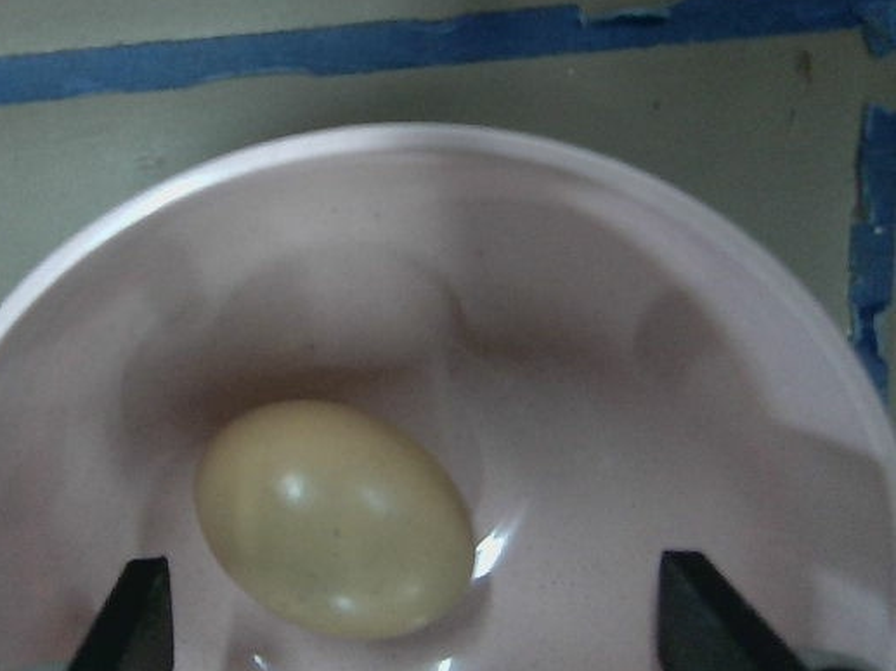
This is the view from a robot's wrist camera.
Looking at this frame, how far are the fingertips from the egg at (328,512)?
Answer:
2.4 cm
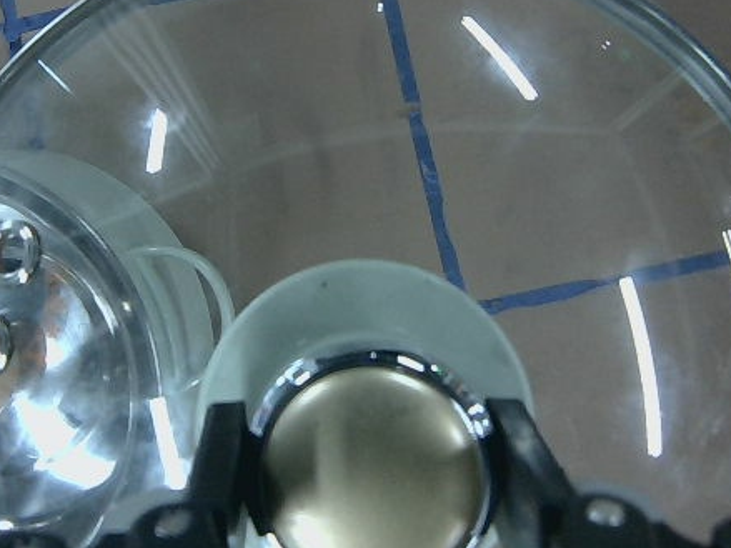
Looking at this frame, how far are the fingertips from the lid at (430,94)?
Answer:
33.5 cm
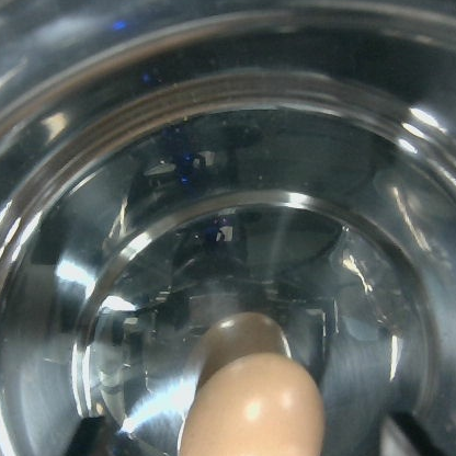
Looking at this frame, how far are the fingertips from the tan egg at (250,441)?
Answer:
1.4 cm
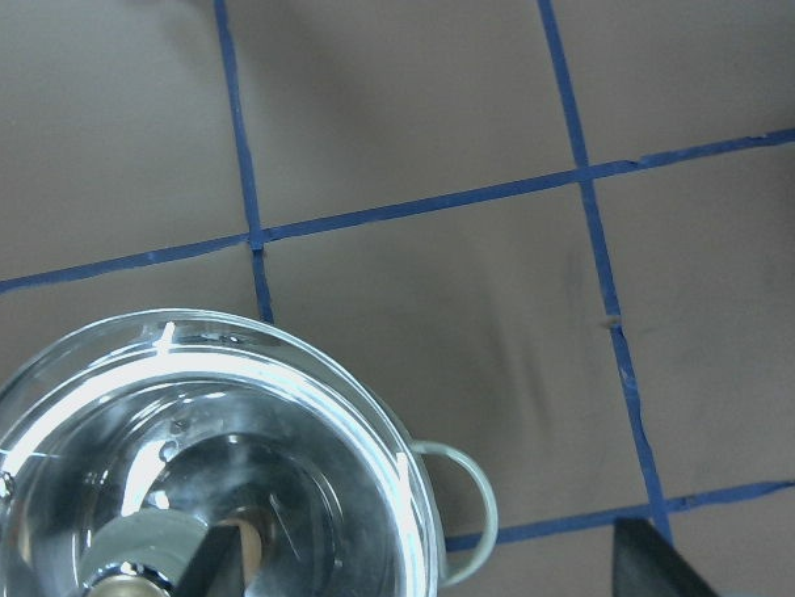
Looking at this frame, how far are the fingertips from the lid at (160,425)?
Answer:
25.8 cm
